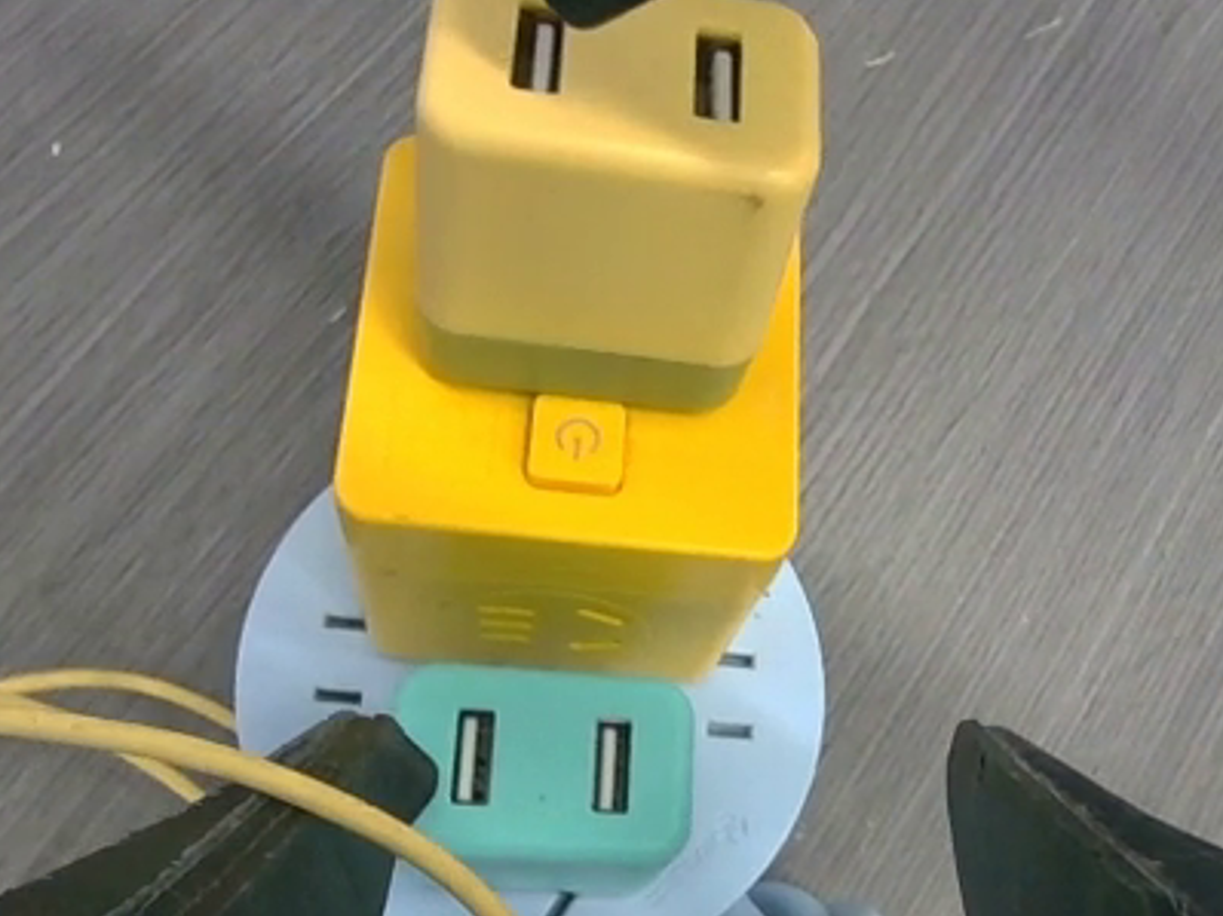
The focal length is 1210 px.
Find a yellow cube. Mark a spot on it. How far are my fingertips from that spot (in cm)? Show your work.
Where the fingertips would meet: pixel (671, 751), depth ≈ 14.9 cm
Yellow cube: pixel (528, 528), depth ≈ 14.8 cm
Ahead = object depth − fingertip depth = 14.8 − 14.9 = -0.1 cm
Right of the fingertips ≈ -1.8 cm
Down from the fingertips ≈ -2.7 cm
Distance = √(ahead² + right² + down²) = √((-0.1)² + (-1.8)² + (-2.7)²) = 3.2 cm
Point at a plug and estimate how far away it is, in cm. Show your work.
Location: (568, 767)
Edges: (438, 774), (692, 791)
Size in pixels = √((692 − 438)² + (791 − 774)²) = 255 px
Actual size ≈ 3.3 cm
Distance from the camera = focal length × actual size ÷ size in pixels = 1210 × 3.3 ÷ 255 = 15.7 cm
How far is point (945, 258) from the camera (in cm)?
28.0
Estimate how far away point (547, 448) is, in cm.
14.9
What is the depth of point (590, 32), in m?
0.120
